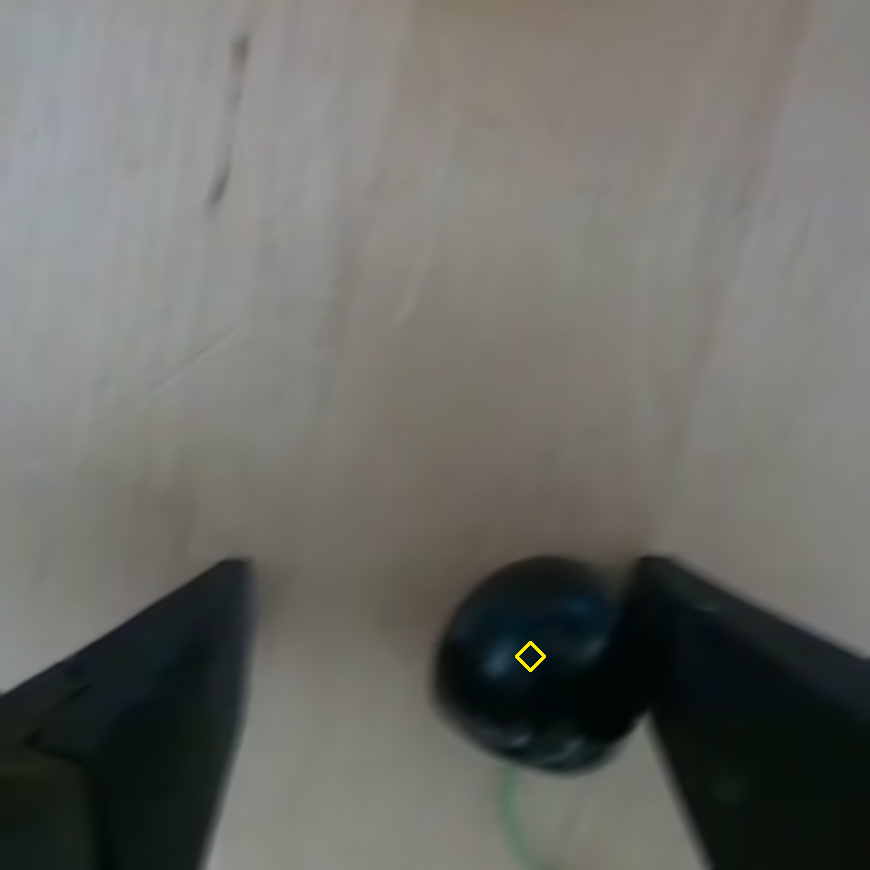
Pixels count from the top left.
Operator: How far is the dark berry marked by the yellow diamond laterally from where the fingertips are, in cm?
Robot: right: 1.1 cm
